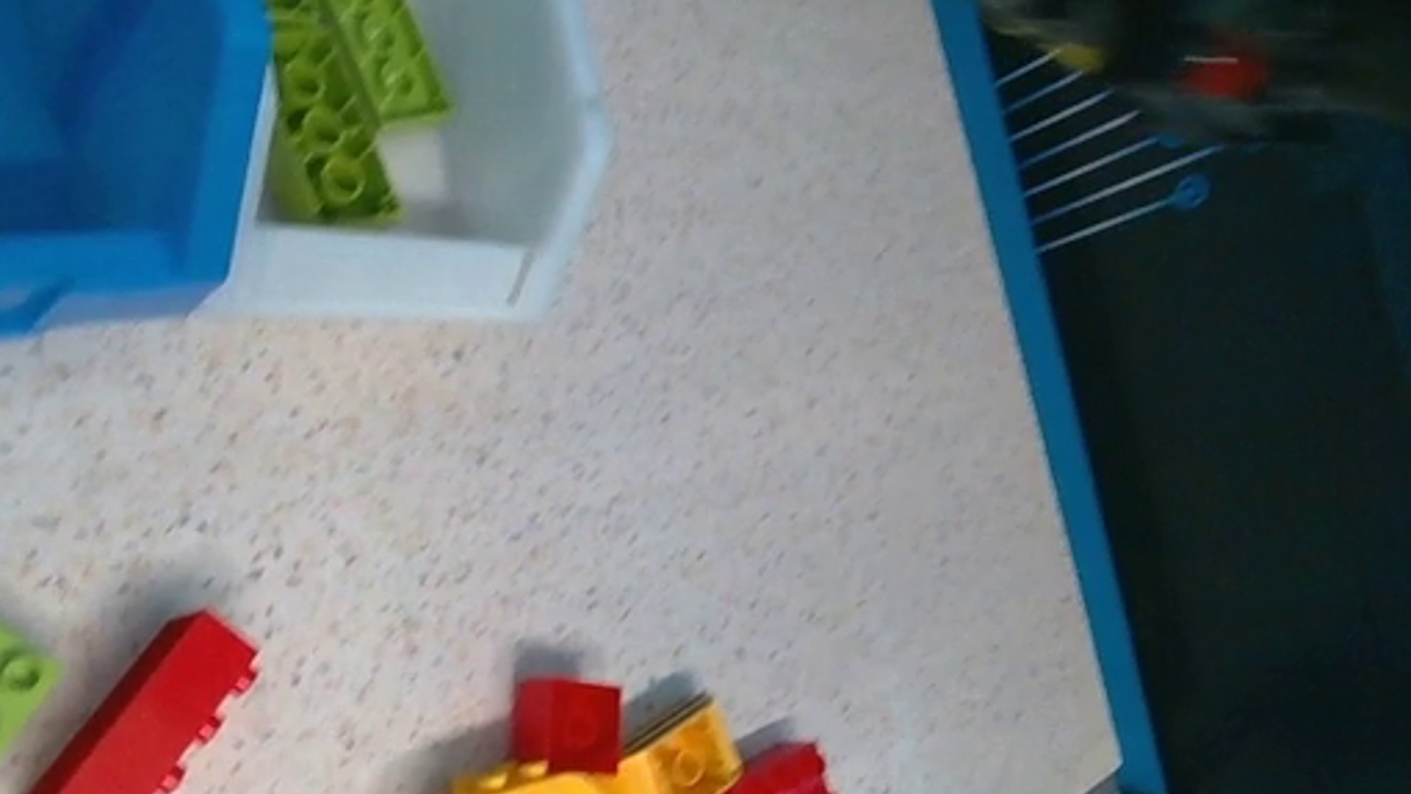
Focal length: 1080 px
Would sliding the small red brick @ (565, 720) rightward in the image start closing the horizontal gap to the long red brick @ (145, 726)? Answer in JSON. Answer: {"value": "no"}
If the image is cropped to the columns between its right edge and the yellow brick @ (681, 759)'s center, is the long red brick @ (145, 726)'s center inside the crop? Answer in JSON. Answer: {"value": "no"}
